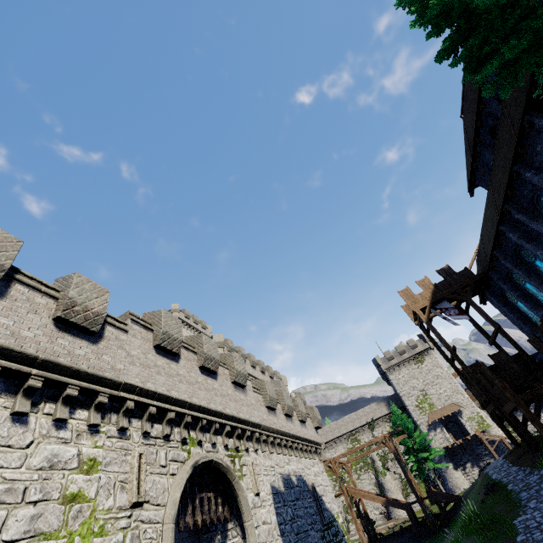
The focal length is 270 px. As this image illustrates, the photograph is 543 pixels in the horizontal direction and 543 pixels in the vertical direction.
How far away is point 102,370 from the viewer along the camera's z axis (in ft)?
28.9

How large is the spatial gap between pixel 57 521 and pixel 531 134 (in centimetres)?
2345

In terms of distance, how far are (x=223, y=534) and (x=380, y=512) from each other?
47.9m

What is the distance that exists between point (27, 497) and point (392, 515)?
5625cm

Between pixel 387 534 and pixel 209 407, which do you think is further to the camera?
pixel 387 534

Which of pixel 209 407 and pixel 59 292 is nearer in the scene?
pixel 59 292

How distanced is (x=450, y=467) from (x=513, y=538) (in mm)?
41628

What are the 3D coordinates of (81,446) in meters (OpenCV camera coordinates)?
(-5.31, 4.89, 7.57)

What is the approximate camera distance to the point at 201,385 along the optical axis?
13102mm

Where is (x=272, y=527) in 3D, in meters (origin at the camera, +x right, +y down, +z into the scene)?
(0.06, 12.34, 13.10)

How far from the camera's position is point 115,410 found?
9039 millimetres

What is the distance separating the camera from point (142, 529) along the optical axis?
784 centimetres

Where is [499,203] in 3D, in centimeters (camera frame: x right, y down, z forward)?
(1516, -454, 1806)

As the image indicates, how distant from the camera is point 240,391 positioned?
1625 centimetres

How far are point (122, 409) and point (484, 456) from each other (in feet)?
178

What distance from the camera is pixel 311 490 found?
19.0 m

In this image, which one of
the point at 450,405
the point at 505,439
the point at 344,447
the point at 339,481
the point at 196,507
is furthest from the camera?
the point at 344,447

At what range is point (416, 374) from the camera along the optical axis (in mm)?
51031

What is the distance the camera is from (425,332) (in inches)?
1001

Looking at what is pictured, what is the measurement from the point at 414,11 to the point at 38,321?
16399 mm

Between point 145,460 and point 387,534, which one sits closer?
point 145,460

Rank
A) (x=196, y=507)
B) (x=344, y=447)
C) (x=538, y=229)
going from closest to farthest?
(x=196, y=507) → (x=538, y=229) → (x=344, y=447)

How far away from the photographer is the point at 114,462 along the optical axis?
8.10 meters
